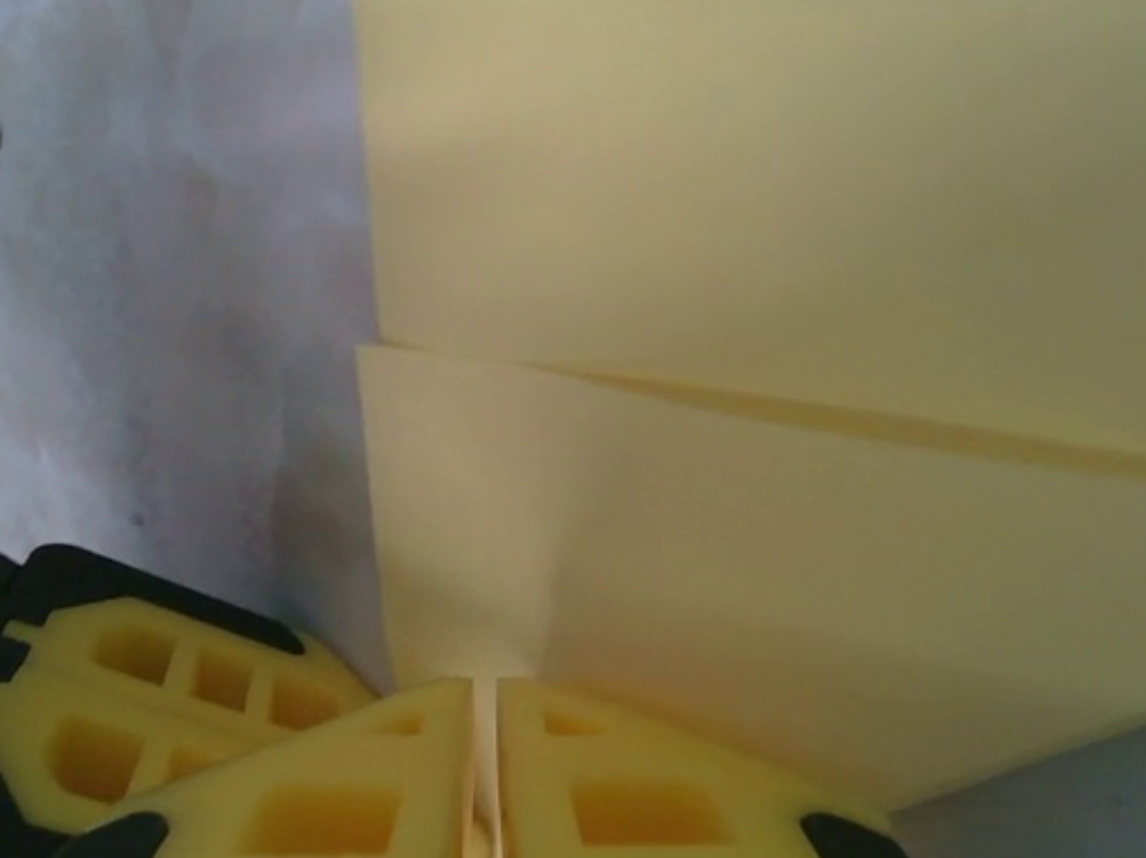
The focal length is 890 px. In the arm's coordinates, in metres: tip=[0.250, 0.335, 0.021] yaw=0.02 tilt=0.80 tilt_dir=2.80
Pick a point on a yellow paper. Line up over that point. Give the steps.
Yellow paper: pixel (902, 621)
Spot straight below the gripper: (550, 682)
Offset right in the image ≈ 0.037 m
Offset up in the image ≈ 0.019 m
Image right, in the arm's axes = (cos(yaw), sin(yaw)) = (cos(0.02), sin(0.02)) = (1.000, 0.020)
Image up, in the arm's axes = (-sin(yaw), cos(yaw)) = (-0.020, 1.000)
Move = offset right * image right + offset up * image up = 0.037 * (1.000, 0.020) + 0.019 * (-0.020, 1.000) = (0.037, 0.020) m
Target = tip + move = (0.250, 0.335) + (0.037, 0.020) = (0.287, 0.355) m
Distance to move = sqrt(0.037^2 + 0.020^2) = 0.042 m
Already lined up (within 0.02 m)? 0.042 >= 0.02, so no
